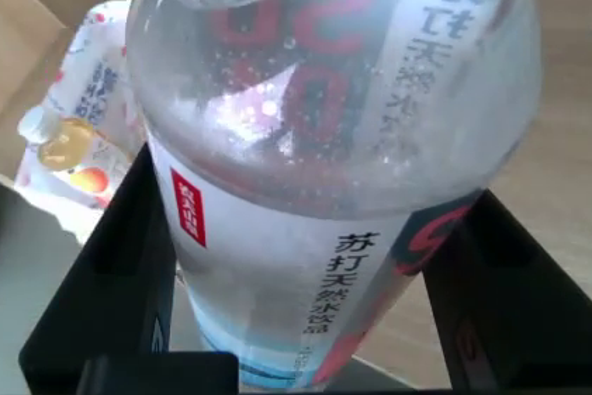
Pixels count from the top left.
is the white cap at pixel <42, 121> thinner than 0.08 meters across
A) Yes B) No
A
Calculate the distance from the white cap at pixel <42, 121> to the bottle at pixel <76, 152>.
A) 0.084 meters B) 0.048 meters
B
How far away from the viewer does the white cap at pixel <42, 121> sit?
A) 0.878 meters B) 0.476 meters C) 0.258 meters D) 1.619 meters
B
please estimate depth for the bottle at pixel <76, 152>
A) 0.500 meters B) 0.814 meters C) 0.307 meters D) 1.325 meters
A
